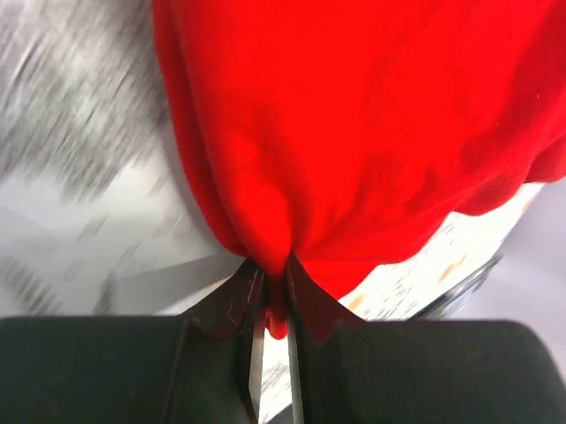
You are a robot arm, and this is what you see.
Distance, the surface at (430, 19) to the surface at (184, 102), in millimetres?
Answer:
about 91 millimetres
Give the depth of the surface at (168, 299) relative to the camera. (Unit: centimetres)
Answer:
about 13.2 centimetres
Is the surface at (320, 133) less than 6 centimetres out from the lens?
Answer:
no
